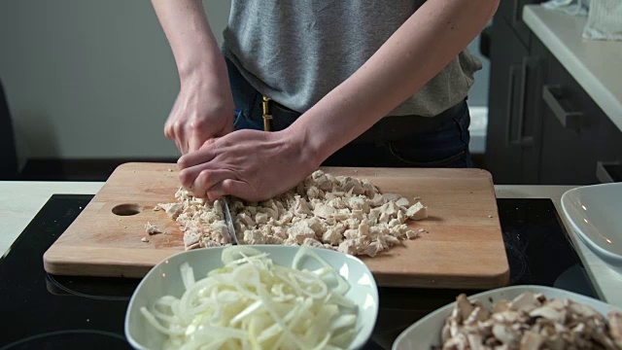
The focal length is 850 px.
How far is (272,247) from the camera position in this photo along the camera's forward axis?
3.29ft

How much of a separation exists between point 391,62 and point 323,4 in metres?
0.21

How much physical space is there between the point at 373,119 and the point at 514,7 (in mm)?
1419

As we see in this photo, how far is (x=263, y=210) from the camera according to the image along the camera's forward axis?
1.21m

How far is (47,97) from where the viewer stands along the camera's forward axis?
337cm

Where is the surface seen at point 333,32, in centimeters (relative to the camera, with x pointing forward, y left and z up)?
(142, -4, 24)

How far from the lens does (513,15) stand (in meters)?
2.55

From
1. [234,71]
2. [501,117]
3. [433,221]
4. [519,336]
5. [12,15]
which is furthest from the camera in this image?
[12,15]

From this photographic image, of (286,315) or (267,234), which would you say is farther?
(267,234)

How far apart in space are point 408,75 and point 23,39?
241 cm

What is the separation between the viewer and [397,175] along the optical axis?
4.48 ft

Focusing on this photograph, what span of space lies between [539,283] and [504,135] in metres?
1.59

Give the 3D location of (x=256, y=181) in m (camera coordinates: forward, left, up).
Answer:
(1.22, 0.08, -0.01)

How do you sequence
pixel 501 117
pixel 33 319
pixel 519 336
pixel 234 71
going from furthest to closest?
1. pixel 501 117
2. pixel 234 71
3. pixel 33 319
4. pixel 519 336

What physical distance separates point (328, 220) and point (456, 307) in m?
0.34

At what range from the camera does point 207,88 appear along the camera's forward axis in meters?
1.38

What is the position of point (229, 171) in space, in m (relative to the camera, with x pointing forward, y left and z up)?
(1.22, 0.12, 0.00)

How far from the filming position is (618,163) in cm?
175

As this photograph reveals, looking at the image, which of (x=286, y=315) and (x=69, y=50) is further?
(x=69, y=50)

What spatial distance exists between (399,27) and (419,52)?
0.08 meters

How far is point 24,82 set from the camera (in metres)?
3.35

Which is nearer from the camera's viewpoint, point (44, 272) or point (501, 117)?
point (44, 272)

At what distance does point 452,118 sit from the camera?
1.48 meters
